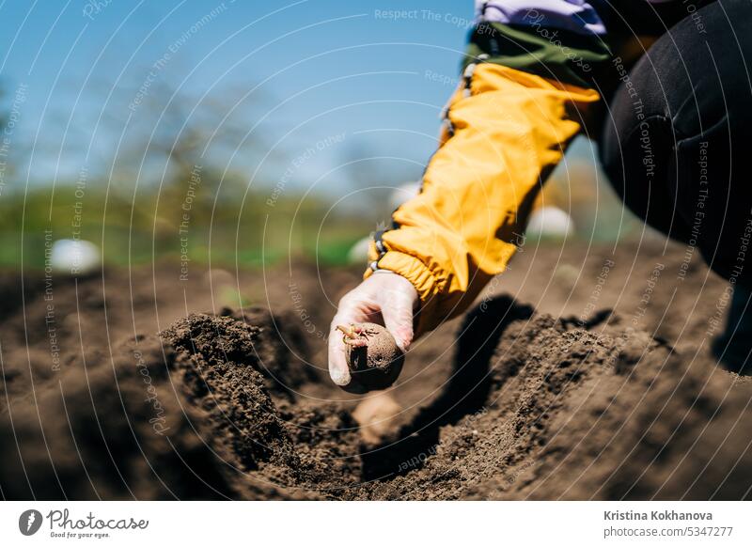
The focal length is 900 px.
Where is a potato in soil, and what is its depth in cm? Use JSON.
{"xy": [371, 356], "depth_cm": 83.0}
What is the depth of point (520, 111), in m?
0.922
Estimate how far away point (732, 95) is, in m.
0.892
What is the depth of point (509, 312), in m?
1.064
